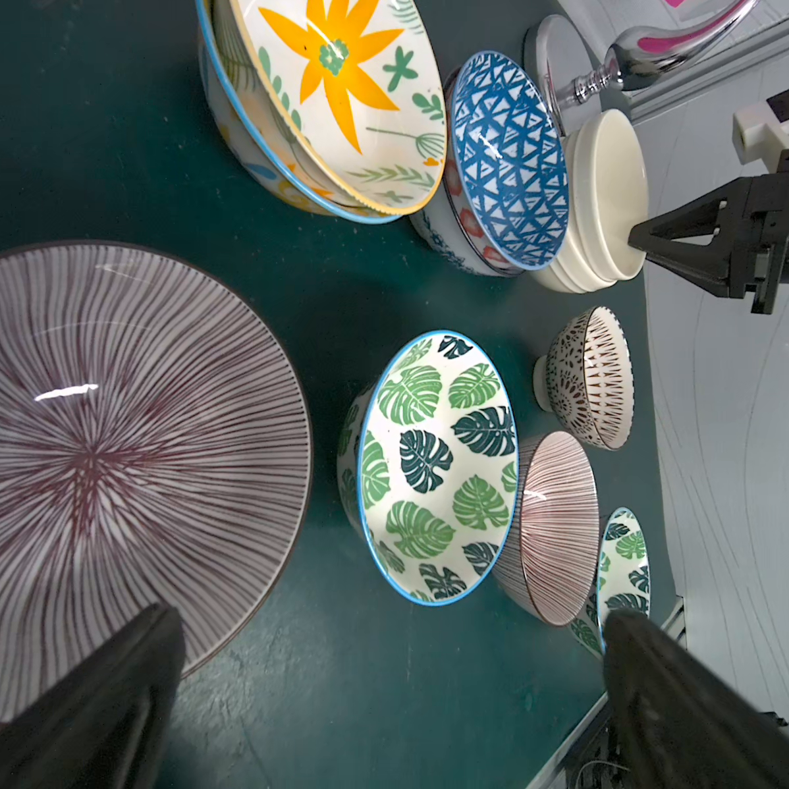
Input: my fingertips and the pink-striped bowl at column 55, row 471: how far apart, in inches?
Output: 4.6 in.
